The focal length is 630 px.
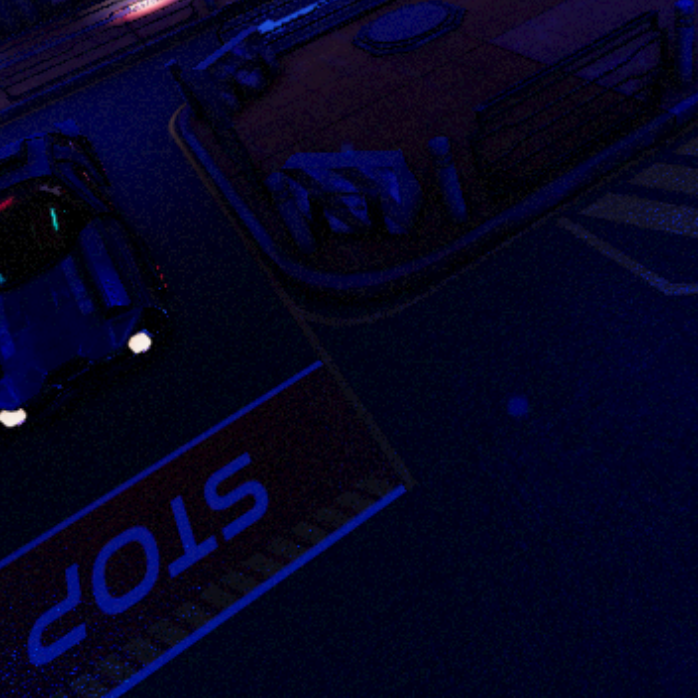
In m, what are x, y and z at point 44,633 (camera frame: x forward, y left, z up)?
(5.83, 2.40, -2.22)

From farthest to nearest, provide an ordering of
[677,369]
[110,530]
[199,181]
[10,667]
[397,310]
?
[199,181]
[397,310]
[110,530]
[10,667]
[677,369]

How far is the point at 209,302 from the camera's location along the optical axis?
799 centimetres

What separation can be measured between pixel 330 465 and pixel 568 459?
2.06 metres

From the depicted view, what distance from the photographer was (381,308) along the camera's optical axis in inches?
272

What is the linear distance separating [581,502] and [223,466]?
3.24m

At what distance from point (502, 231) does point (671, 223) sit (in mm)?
1789

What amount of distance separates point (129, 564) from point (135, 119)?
31.5 ft

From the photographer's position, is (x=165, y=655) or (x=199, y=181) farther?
(x=199, y=181)

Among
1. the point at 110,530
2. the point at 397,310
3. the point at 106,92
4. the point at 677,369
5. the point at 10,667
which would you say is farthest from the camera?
the point at 106,92

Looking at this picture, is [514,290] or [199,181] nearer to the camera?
[514,290]

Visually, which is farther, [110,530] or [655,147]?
[655,147]

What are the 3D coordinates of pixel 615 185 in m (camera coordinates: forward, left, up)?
(6.88, -3.11, 1.91)

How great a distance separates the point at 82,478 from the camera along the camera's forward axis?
6.81 metres

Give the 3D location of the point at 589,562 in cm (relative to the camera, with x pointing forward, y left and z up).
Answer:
(456, -172, -147)

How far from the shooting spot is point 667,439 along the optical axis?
16.0 feet

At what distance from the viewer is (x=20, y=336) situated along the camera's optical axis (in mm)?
6828

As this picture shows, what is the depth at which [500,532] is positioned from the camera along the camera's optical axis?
16.2 feet

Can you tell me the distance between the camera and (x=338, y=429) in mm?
6081

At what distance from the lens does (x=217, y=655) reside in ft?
17.0

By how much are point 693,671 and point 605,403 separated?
1972 millimetres

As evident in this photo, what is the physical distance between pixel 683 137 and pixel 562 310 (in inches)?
121

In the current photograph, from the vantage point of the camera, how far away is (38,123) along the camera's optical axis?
46.7 ft
